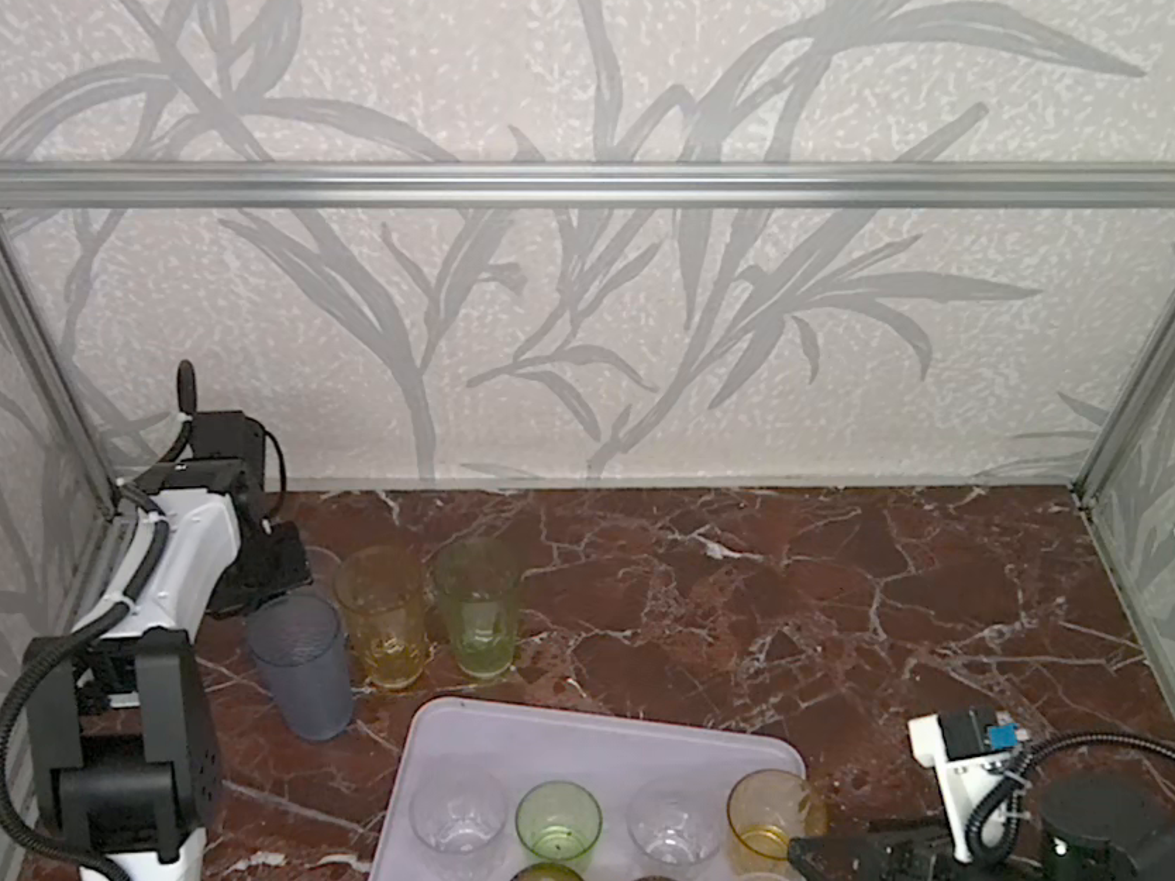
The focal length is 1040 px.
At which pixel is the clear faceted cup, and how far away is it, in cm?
(459, 808), 89.8 cm
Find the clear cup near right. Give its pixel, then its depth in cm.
(674, 829), 95.5 cm
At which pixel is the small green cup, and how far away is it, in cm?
(555, 819), 93.0 cm
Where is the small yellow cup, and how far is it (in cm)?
(760, 823), 92.9 cm
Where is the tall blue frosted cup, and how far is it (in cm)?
(306, 657), 91.5 cm
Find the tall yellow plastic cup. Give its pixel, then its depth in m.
(392, 622), 0.998 m
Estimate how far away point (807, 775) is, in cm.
98.1
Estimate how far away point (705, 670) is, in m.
1.08
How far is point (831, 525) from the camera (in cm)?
121.3
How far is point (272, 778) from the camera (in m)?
0.99
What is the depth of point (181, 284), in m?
1.06
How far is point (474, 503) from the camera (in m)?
1.24
